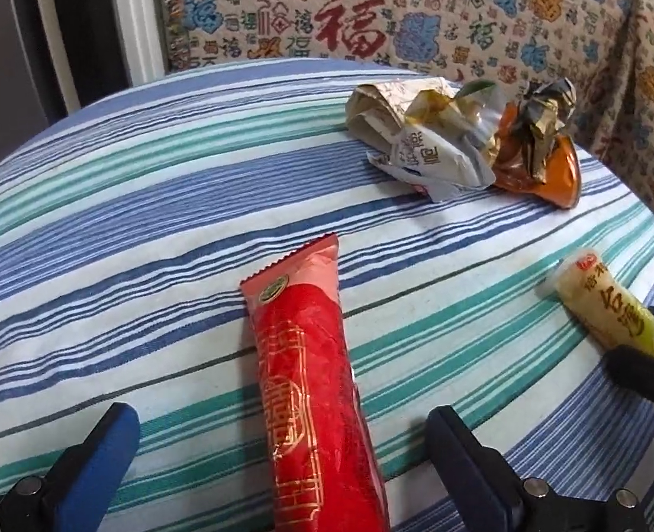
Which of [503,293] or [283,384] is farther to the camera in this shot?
[503,293]

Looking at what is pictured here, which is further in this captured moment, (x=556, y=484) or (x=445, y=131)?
(x=445, y=131)

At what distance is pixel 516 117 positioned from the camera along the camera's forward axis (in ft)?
0.562

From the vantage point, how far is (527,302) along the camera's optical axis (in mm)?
159

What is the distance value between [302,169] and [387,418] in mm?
149

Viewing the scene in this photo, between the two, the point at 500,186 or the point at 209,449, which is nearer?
the point at 209,449

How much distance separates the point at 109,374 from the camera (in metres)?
0.110

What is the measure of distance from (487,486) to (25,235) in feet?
0.778

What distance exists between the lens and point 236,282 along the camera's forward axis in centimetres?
14.6

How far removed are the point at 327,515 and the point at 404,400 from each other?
0.063 meters

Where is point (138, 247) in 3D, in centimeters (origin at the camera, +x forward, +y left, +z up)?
(15.4, 8.8, 1.0)

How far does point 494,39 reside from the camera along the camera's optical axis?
54.3 centimetres

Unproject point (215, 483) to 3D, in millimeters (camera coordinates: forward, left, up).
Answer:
(92, 33, -66)

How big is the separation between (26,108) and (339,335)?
70.2 centimetres

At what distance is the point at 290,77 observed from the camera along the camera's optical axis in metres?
0.331

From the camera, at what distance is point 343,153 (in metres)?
0.227

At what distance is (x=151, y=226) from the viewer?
16.5 cm

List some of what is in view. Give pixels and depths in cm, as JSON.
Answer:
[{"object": "long red foil snack wrapper", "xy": [322, 439], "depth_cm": 7.5}]
